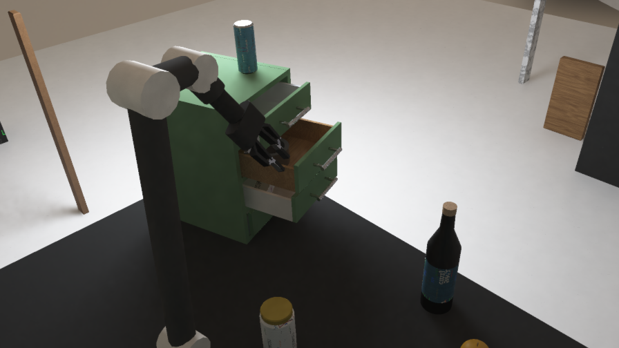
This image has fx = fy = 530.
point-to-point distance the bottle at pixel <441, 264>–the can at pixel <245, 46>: 0.74 metres.
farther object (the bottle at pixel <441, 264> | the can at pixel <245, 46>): The can.
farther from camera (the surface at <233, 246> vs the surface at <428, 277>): The surface at <233, 246>.
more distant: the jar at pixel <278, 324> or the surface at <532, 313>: The surface at <532, 313>.
